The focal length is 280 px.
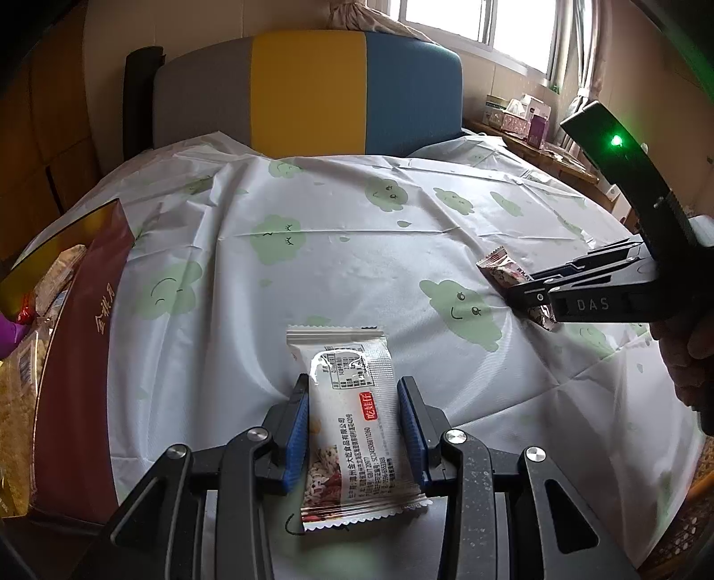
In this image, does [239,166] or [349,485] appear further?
[239,166]

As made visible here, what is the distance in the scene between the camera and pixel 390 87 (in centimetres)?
67.4

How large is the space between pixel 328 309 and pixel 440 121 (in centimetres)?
95.6

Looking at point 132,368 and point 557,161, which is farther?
point 557,161

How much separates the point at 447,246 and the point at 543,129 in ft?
3.345

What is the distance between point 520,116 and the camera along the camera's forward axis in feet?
2.614

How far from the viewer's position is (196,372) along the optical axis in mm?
125

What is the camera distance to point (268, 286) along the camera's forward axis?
167 millimetres

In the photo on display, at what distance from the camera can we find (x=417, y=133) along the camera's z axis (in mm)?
785

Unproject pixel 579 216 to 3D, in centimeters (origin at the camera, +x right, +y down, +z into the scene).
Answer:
(41.5, -17.5, 35.5)

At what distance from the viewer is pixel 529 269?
0.214 m

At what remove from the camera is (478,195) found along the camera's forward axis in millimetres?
318

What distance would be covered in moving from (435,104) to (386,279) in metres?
0.924

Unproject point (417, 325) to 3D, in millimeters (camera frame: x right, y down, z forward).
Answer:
(36, 8, 156)

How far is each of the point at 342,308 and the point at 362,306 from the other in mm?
12

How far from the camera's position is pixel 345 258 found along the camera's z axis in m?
0.193

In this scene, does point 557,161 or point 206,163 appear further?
point 557,161

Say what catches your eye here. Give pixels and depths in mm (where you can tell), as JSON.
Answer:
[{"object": "dark red cardboard box", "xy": [85, 357]}, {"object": "white foil snack packet", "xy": [353, 428], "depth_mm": 97}]
